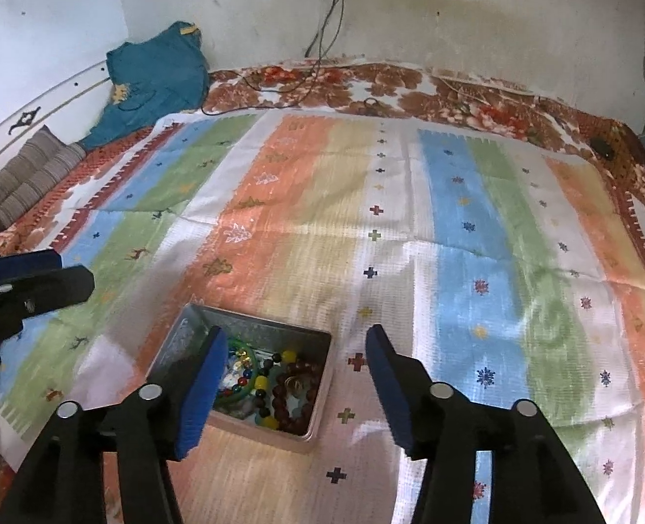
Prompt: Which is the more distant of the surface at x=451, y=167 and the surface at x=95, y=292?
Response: surface at x=451, y=167

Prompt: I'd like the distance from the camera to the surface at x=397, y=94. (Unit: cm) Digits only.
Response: 72.1

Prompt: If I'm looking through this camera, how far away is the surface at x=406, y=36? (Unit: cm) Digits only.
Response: 71.6

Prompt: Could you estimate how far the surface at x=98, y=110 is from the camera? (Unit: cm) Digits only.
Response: 78.1

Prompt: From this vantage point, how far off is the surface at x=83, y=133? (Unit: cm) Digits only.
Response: 74.3

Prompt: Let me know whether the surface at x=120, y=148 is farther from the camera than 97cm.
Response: nope

